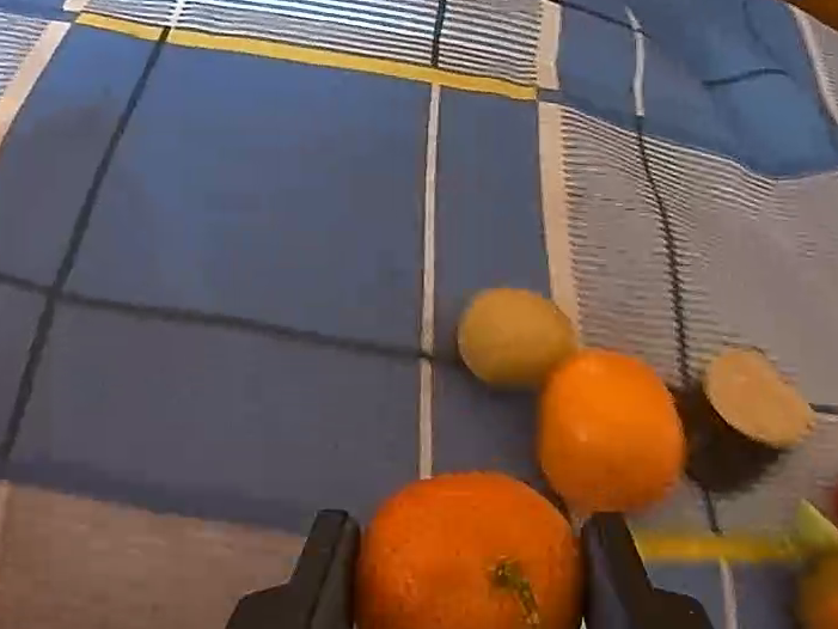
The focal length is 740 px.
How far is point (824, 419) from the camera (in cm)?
21.3
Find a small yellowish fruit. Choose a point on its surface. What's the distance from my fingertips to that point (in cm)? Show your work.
Where the fingertips would meet: at (465, 527), depth ≈ 13.1 cm
Small yellowish fruit: at (515, 337), depth ≈ 17.4 cm
Ahead = object depth - fingertip depth = 17.4 - 13.1 = 4.3 cm
Right of the fingertips ≈ 1.2 cm
Down from the fingertips ≈ -3.4 cm
Straight-line distance = sqrt(ahead^2 + right^2 + down^2) = sqrt(4.3^2 + 1.2^2 + (-3.4)^2) = 5.6 cm
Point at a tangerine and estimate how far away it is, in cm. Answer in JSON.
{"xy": [469, 586], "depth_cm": 10.0}
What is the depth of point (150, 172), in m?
0.188
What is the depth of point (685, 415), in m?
0.186
